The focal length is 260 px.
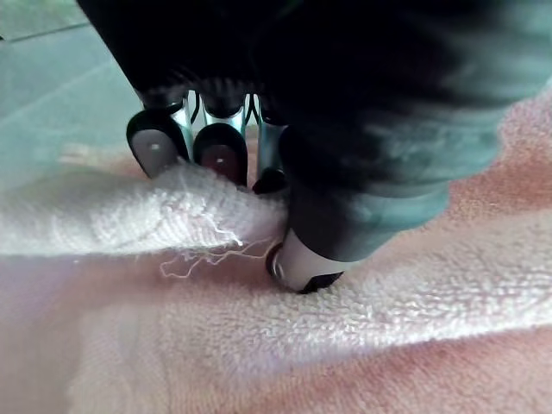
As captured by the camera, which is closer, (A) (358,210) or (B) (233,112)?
(A) (358,210)

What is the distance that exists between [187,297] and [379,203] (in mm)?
104

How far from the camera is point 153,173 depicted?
11.5cm

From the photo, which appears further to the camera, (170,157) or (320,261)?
(170,157)

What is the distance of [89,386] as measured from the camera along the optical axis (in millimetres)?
123

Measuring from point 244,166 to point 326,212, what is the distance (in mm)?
53

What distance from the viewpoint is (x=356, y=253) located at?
0.08 meters

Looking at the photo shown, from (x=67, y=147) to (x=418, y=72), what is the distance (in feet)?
0.60

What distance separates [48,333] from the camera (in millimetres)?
133

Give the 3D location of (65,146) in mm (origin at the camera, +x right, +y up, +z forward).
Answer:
(-127, 40, 152)

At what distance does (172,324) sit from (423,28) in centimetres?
14.3

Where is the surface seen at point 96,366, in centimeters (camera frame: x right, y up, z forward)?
(-9.2, -7.6, 12.7)

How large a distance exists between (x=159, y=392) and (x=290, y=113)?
5.03 inches

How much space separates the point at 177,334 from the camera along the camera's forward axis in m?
0.12

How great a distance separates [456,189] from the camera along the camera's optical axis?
9.7 cm

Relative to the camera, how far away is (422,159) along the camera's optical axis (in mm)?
58

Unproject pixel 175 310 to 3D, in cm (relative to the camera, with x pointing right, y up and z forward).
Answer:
(-5.4, -4.8, 13.1)

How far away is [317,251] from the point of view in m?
0.07

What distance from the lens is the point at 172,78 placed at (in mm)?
82

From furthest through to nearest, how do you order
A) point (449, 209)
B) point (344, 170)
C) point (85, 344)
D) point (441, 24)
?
point (85, 344) > point (449, 209) > point (344, 170) > point (441, 24)

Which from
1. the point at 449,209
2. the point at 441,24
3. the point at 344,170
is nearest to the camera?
the point at 441,24

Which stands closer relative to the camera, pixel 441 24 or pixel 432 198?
pixel 441 24

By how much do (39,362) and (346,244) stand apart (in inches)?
6.25
